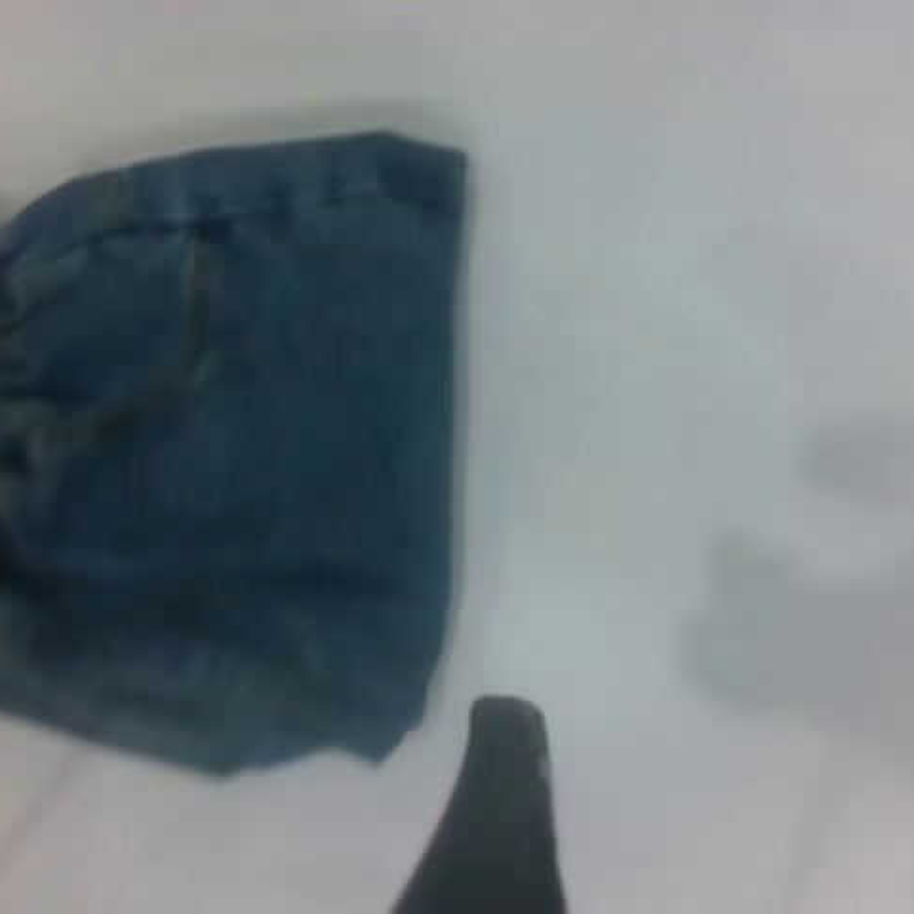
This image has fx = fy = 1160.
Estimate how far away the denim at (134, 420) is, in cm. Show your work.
Actual size ~ 24.0 cm
Opposite edges: (123, 748), (144, 163)
Size in pixels = sqrt((144 - 123)**2 + (748 - 163)**2) = 585 px
Distance from the camera = focal length * actual size / size in pixels = 1160 * 24.0 / 585 = 47.6 cm
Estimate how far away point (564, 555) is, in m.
0.46
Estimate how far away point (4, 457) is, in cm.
47.1
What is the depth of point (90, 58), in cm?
50.3
